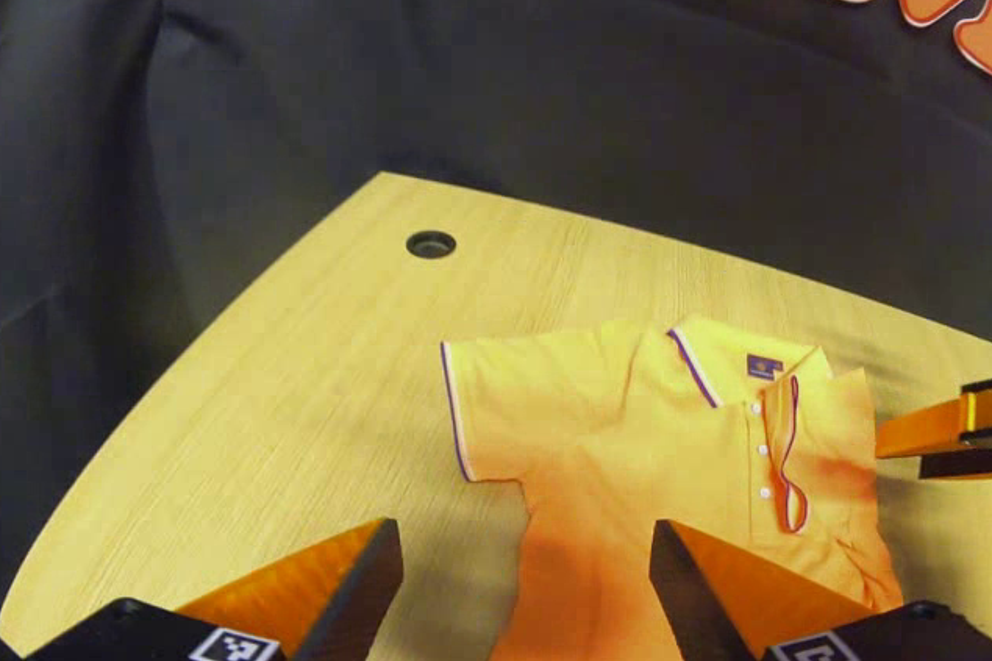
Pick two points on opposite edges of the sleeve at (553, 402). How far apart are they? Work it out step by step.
Actual span ≈ 14.7 cm
Edges: (450, 413), (622, 395)
Span in the image = √((622 - 450)² + (413 - 395)²) = 173 px
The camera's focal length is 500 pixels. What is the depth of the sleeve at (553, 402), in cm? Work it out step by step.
Distance = focal length · actual span / span in the image = 500 · 14.7 / 173 = 42.5 cm
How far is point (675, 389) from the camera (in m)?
0.43
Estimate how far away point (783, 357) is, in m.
0.47
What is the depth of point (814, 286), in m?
0.60
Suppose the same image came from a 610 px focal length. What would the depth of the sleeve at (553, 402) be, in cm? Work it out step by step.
Distance = focal length · actual span / span in the image = 610 · 14.7 / 173 = 51.8 cm
